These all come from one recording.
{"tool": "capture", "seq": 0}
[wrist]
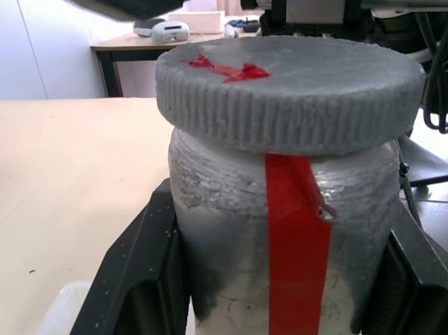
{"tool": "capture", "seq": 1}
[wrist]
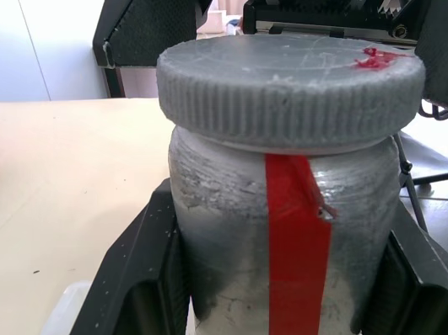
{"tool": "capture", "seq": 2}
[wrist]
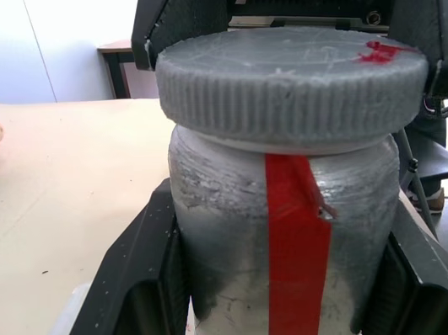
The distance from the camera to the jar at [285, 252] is 0.06 meters.
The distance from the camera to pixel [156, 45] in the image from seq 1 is 0.09 meters.
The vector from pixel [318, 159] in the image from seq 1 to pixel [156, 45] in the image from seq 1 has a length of 0.06 meters.
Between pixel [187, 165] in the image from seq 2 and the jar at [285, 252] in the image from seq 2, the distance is 0.02 meters.
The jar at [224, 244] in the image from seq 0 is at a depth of 0.06 meters.
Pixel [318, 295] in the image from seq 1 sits 0.06 meters from the camera.
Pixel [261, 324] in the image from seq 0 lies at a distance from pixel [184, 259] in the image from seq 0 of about 0.02 meters.
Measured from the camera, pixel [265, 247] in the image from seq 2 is 0.06 meters away.
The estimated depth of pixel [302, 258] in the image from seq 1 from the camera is 0.06 meters.
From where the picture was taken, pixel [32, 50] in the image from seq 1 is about 0.94 meters away.
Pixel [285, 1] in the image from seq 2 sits 0.12 meters from the camera.
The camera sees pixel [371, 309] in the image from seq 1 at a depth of 0.07 meters.
